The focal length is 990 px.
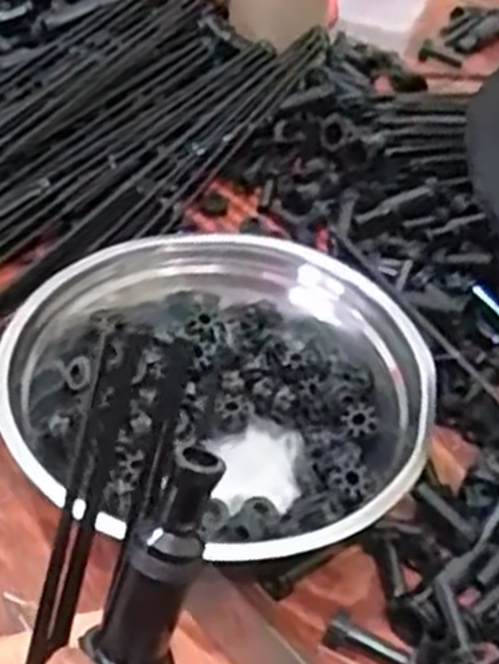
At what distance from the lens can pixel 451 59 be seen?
2.968ft

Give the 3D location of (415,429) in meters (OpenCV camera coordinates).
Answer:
(0.082, 0.050, 0.499)

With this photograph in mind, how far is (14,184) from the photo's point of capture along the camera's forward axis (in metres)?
0.662

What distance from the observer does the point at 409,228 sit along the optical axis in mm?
675

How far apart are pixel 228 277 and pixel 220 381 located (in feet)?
0.212

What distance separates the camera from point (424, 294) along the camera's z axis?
25.14 inches

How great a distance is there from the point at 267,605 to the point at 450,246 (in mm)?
285

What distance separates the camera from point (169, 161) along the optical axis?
0.706m

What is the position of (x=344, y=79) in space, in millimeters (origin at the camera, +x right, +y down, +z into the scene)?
(76, -205, 838)

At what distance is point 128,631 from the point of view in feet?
0.808

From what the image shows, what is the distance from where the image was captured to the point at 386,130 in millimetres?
749

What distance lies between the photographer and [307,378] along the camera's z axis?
567 millimetres

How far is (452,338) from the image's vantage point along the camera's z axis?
61.3 cm

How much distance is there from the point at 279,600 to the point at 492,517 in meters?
0.120

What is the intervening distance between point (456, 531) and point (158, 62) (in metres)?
0.436

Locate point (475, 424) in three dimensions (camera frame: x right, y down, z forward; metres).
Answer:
(0.124, 0.052, 0.553)

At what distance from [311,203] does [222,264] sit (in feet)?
0.466
